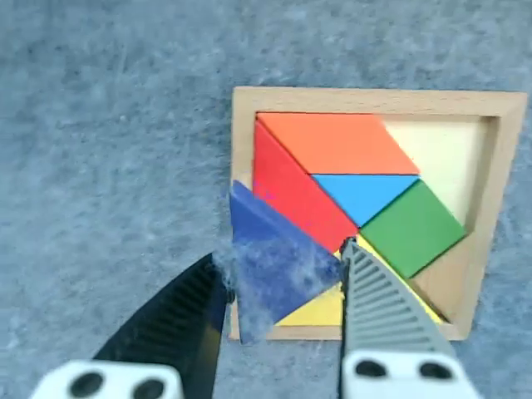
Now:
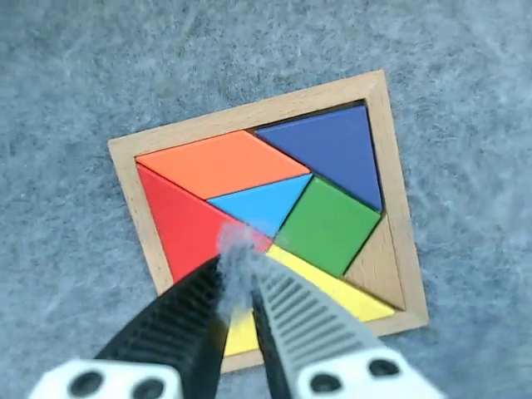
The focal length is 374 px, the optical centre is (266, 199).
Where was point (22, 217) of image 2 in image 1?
[115, 140]
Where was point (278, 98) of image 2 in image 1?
[419, 92]
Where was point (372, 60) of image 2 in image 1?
[517, 78]
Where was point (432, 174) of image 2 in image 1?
[525, 204]
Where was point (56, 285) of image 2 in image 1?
[130, 219]
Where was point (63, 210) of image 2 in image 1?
[159, 144]
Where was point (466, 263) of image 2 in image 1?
[517, 292]
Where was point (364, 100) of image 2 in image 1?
[497, 118]
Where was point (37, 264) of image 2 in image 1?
[117, 193]
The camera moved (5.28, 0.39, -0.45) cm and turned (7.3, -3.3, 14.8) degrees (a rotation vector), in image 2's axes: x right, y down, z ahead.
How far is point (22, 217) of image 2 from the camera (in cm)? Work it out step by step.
In image 1: (115, 140)
Lens distortion: small
Corrected for the turn = (115, 140) rotated by (-7.3, 3.3, -14.8) degrees = (136, 225)
Shift in x = 136 - 22 = 114 px
Pixels from centre = 136 - 266 = -130 px
Depth = (focal length · move right - pixels from centre · move ahead) / shift = (374 · 5.28 - (-130) · (-0.45)) / 114 = (1974.72 - 58.5) / 114 = 1916.22 / 114 = 16.8 cm
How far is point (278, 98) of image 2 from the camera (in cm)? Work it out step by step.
In image 1: (419, 92)
Lens distortion: small
Corrected for the turn = (419, 92) rotated by (-7.3, 3.3, -14.8) degrees = (412, 102)
Shift in x = 412 - 278 = 134 px
Pixels from centre = 412 - 266 = 146 px
Depth = (focal length · move right - pixels from centre · move ahead) / shift = (374 · 5.28 - 146 · (-0.45)) / 134 = (1974.72 - (-65.7)) / 134 = 2040.42 / 134 = 15.2 cm
